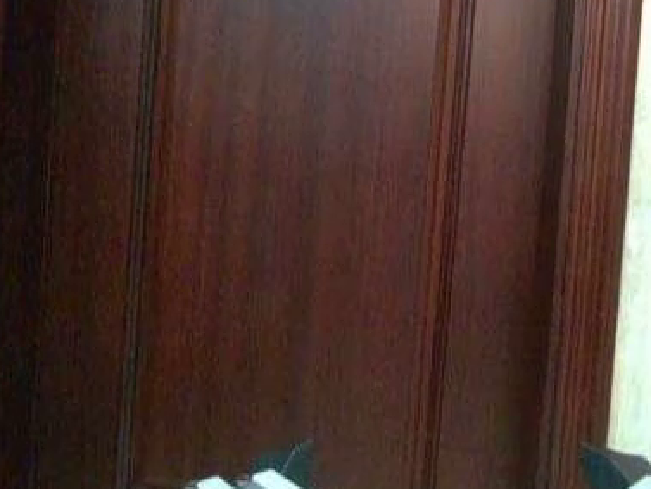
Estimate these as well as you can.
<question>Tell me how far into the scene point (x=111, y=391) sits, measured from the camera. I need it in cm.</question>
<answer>80.7 centimeters</answer>
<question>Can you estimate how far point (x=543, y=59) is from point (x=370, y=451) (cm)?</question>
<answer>46.2 centimeters</answer>
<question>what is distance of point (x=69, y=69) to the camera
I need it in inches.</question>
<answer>32.2 inches</answer>
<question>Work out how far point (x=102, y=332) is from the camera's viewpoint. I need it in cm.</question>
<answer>80.8 centimeters</answer>
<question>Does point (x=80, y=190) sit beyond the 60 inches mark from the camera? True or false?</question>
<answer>false</answer>
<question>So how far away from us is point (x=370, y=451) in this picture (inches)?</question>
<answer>29.8 inches</answer>
